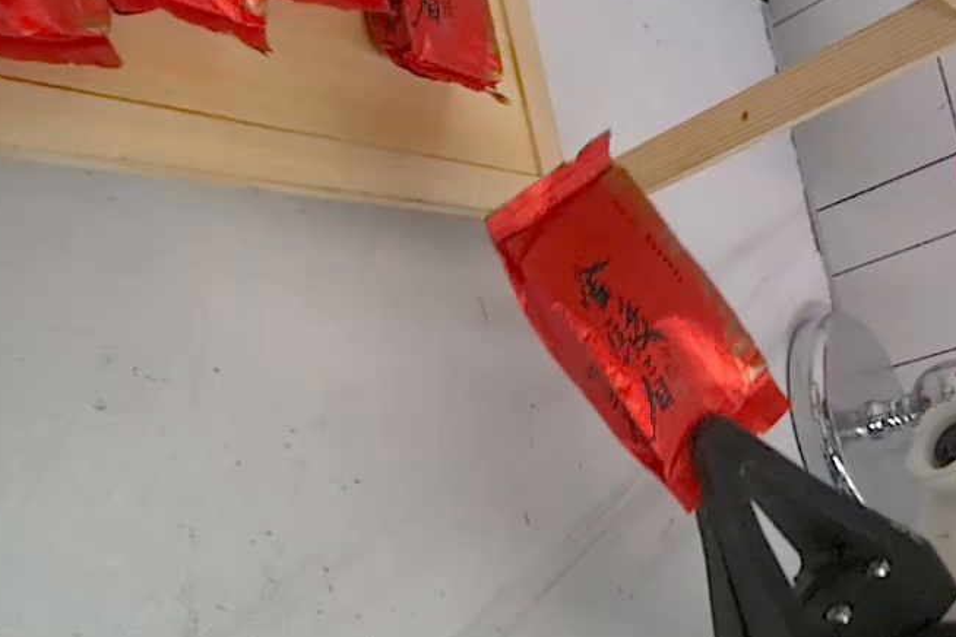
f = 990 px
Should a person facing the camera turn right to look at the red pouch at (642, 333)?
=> No.
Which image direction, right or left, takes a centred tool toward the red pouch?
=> Right.
